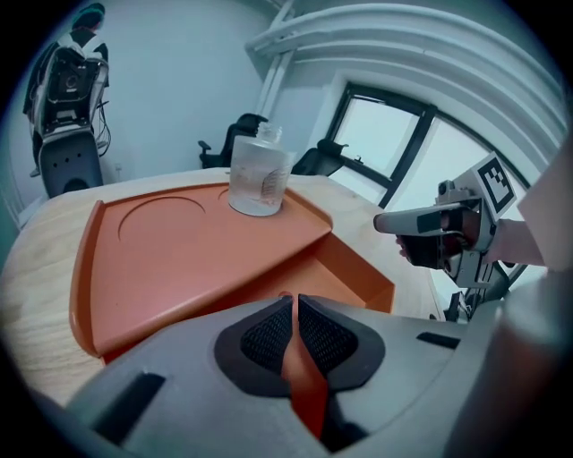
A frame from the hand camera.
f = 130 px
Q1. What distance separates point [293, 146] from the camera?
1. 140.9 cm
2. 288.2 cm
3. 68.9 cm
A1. 1.

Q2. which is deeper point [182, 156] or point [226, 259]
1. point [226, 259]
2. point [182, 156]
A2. 2.

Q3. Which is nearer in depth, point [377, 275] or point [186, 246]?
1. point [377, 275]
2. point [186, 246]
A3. 2.

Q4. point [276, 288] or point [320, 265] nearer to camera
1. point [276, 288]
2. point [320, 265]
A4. 1.

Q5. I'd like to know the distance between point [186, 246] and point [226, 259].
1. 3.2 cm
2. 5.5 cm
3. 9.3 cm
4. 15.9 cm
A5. 1.

